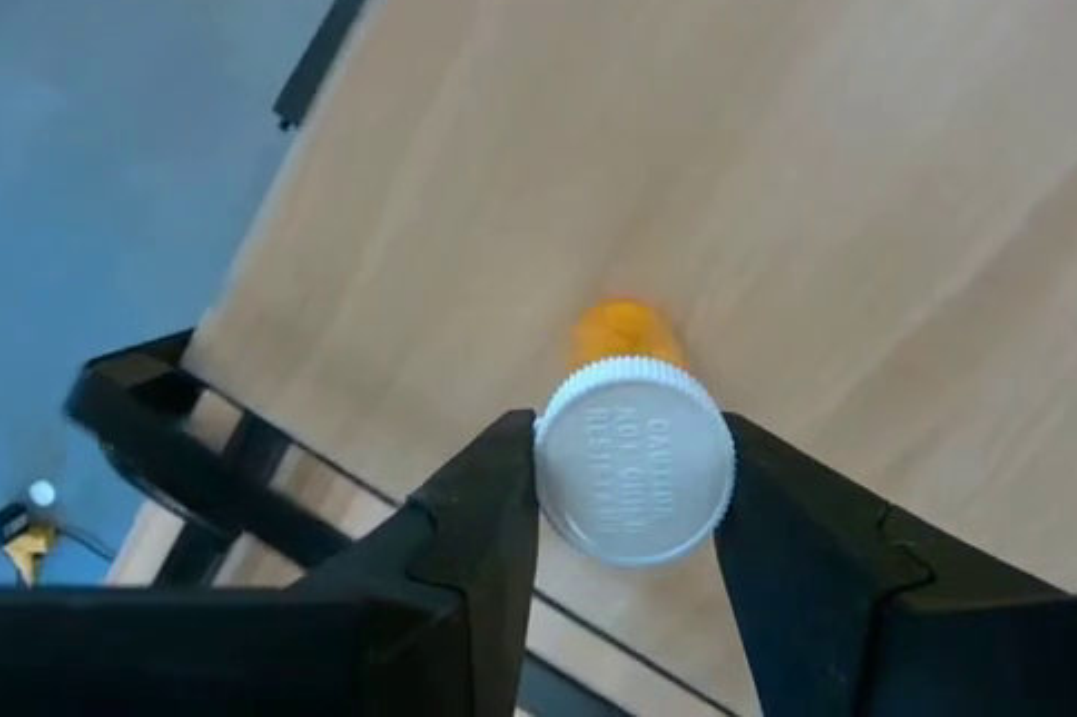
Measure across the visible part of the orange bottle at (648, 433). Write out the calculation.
True size ~ 2.4 cm
Opposite edges: (535, 433), (730, 433)
Size in the image = 730 - 535 = 195 px
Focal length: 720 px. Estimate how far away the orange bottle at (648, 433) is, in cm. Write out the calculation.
Distance from the camera = focal length * true size / size in the image = 720 * 2.4 / 195 = 8.9 cm
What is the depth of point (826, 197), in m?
0.138
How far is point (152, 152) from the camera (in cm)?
121.3
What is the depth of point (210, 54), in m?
1.172
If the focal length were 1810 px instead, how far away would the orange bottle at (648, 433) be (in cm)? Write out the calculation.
Distance from the camera = focal length * true size / size in the image = 1810 * 2.4 / 195 = 22.3 cm
